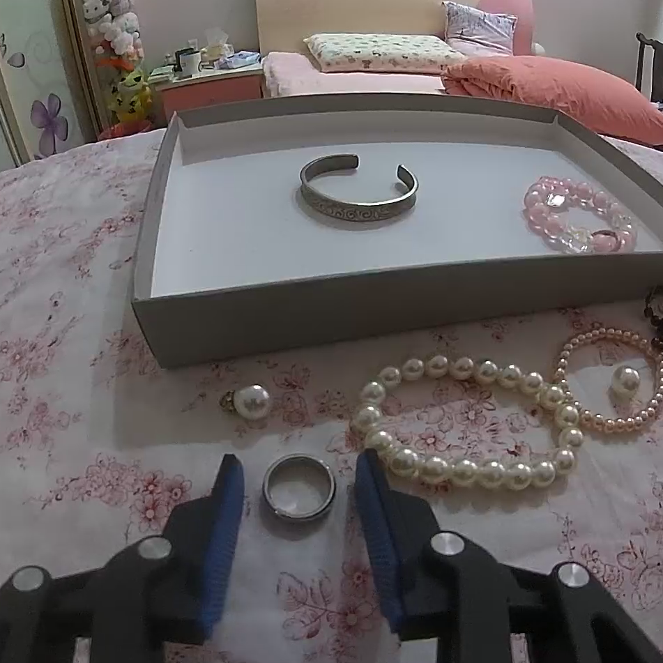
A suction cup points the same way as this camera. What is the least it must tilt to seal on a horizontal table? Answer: 42 deg
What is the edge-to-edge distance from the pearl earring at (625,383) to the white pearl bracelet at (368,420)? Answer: 2.7 cm
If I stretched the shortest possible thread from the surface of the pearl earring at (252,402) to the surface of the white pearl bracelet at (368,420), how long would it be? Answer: 2.7 cm
